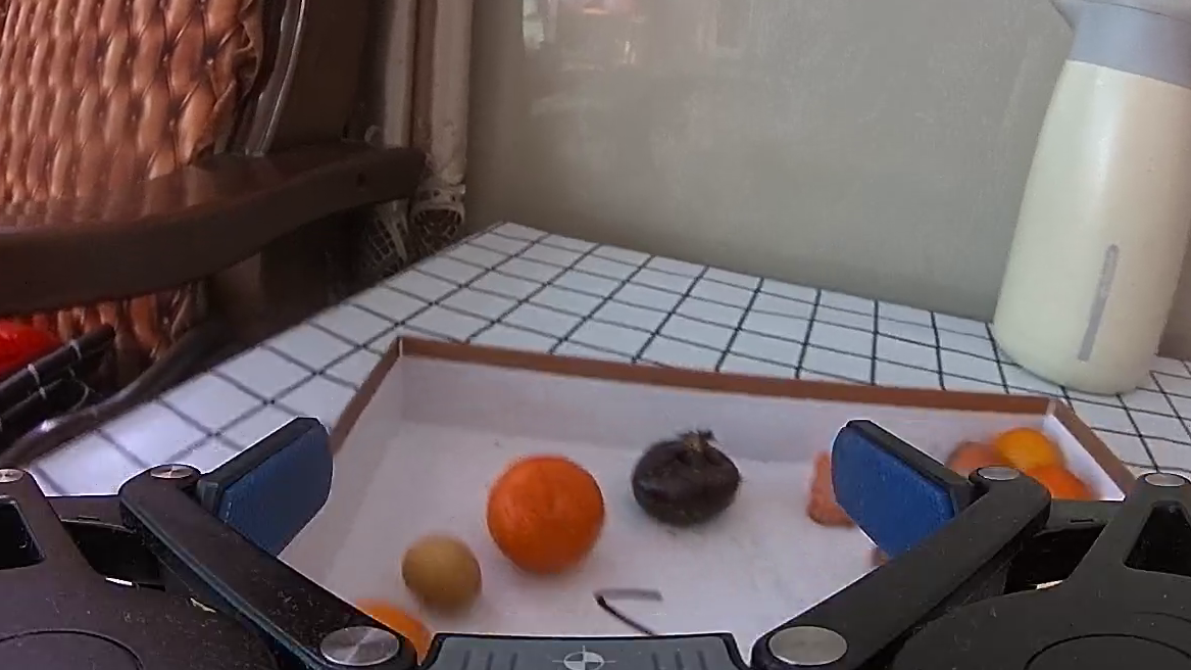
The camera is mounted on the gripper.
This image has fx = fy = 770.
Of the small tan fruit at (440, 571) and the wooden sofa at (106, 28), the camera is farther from the wooden sofa.
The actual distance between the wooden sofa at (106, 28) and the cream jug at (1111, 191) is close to 32.8 inches.
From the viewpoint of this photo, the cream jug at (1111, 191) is 16.0 inches away.
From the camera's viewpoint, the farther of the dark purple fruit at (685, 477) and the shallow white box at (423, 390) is the shallow white box.
